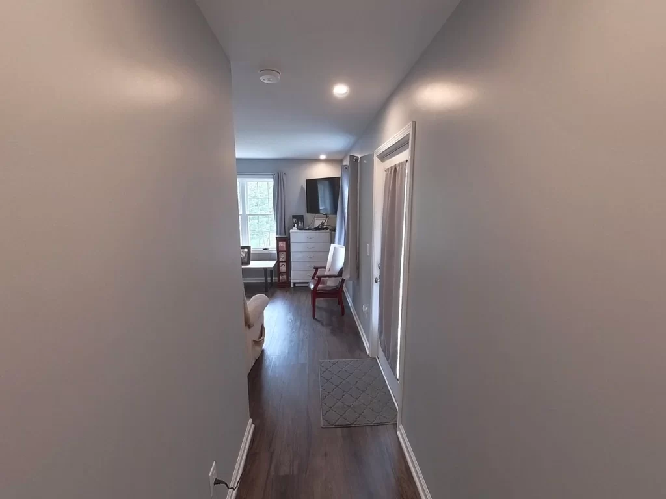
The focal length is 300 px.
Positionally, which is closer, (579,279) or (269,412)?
(579,279)

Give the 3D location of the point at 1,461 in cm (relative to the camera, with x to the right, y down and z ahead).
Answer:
(-49, 31, 44)

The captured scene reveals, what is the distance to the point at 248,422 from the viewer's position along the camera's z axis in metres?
2.04

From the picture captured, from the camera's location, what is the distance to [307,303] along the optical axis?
473cm

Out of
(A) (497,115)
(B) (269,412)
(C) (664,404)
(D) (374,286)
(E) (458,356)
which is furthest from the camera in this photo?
(D) (374,286)

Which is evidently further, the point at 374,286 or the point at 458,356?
the point at 374,286

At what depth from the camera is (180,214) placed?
1.04m

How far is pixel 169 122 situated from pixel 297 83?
4.39 feet

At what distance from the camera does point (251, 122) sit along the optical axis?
119 inches

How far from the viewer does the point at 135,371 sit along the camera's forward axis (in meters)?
0.78

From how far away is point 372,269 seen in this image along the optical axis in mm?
2996

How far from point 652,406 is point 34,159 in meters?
1.17

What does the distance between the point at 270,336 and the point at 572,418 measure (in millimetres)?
3225

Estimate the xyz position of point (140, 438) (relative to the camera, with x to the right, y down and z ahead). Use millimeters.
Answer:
(-516, 506, 797)

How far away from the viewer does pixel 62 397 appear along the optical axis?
0.55m

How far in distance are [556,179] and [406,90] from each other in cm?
144

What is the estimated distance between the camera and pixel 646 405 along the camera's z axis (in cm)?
56

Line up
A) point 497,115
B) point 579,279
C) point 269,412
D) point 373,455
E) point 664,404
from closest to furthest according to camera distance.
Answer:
point 664,404 → point 579,279 → point 497,115 → point 373,455 → point 269,412

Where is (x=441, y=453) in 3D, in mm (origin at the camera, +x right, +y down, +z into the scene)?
(516, 965, 1410)

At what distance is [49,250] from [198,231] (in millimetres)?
685

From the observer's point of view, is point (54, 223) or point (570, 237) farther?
point (570, 237)

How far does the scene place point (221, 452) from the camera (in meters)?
1.45

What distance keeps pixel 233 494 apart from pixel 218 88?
6.94 feet
